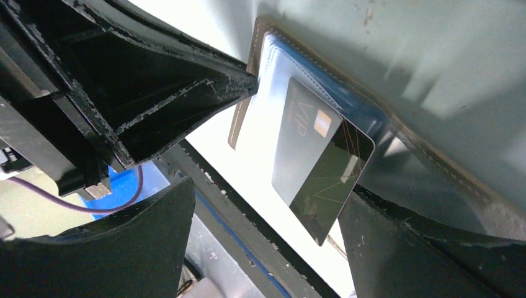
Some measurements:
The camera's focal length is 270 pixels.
Question: The black credit card sits on which side of the fingers, left or right?
Answer: right

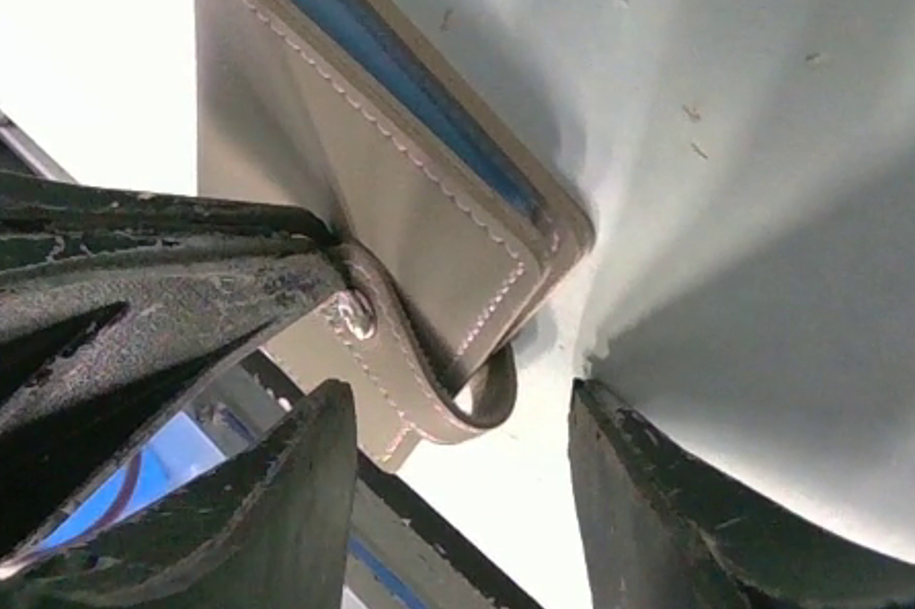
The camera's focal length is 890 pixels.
Question: The card holder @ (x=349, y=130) sits on which side of the fingers, left or right?
Answer: left

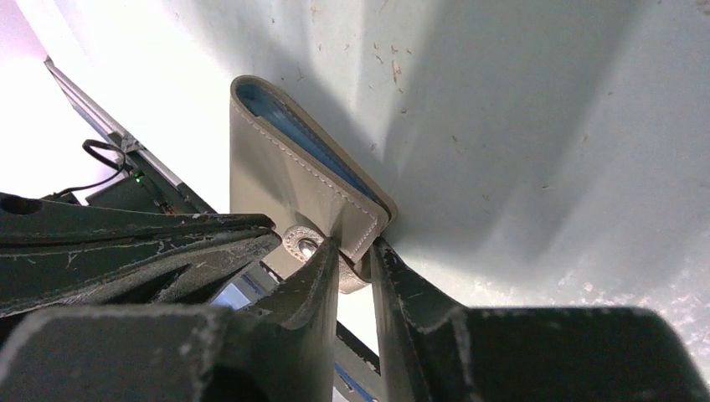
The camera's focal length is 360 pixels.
Question: The card holder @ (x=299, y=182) sits on which side of the fingers, left or right?
Answer: left

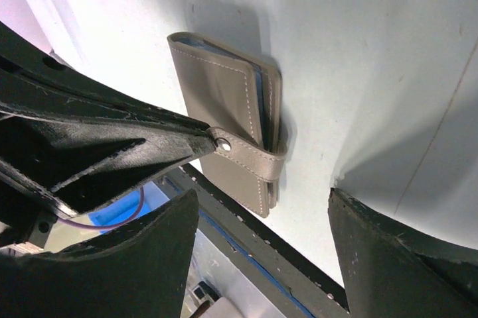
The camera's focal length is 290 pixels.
Question: The card holder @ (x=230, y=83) sits on which side of the fingers, left or right?
Answer: left

